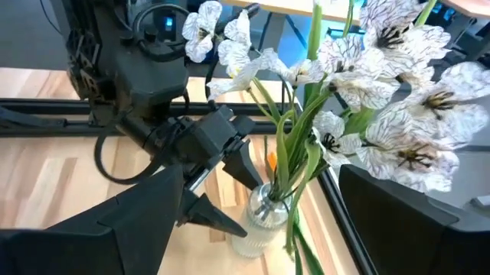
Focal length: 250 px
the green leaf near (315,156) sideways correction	0.029 m right
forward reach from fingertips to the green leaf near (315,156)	0.029 m
